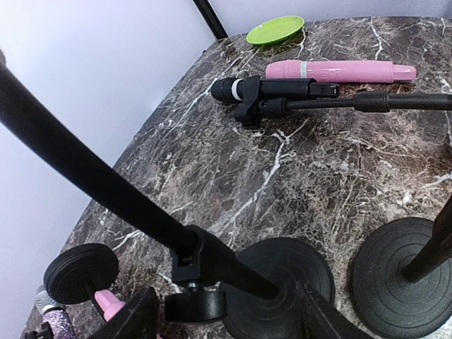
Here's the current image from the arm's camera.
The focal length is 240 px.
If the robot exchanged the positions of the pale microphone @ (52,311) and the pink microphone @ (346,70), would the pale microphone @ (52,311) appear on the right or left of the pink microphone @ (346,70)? right
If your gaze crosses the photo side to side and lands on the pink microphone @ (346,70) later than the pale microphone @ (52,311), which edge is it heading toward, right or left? right
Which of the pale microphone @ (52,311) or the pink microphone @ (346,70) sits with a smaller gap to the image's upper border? the pink microphone
